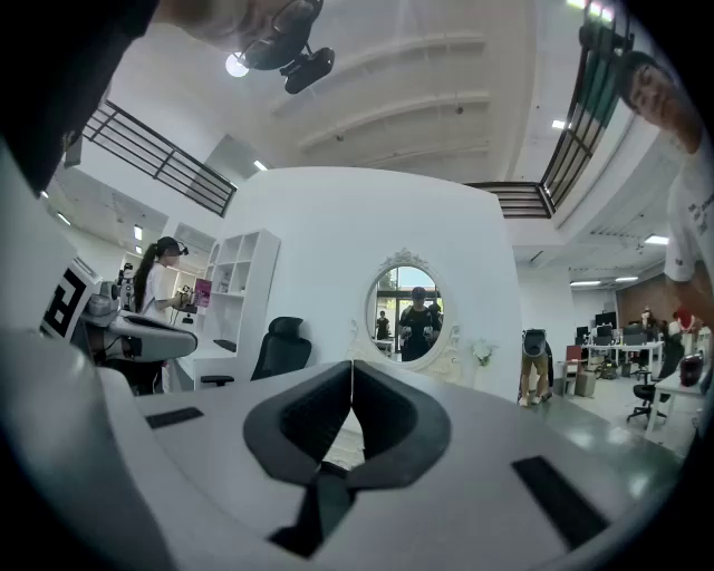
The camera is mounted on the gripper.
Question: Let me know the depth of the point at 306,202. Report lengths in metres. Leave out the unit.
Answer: 1.69

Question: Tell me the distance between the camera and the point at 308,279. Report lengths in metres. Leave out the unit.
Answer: 1.35

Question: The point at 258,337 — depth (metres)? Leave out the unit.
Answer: 1.36

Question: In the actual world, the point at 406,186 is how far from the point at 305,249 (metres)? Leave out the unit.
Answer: 1.01

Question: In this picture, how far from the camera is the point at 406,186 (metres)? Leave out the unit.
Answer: 1.22

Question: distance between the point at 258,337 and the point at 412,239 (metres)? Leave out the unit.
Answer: 1.51

